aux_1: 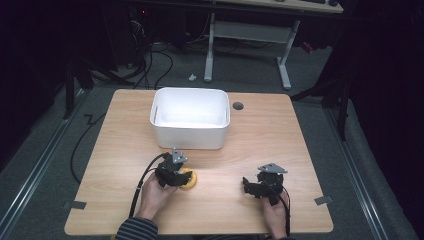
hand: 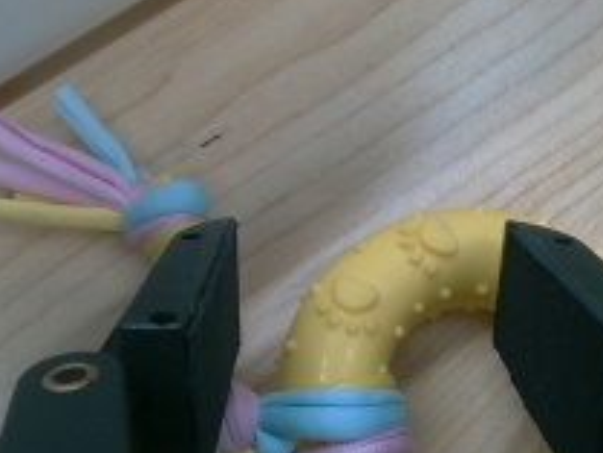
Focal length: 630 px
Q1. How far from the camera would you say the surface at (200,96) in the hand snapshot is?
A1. Around 14.7 cm

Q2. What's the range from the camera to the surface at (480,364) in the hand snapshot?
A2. Around 12.0 cm

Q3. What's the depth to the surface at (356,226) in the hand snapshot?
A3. Around 13.3 cm

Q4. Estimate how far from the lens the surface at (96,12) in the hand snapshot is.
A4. Around 14.0 cm

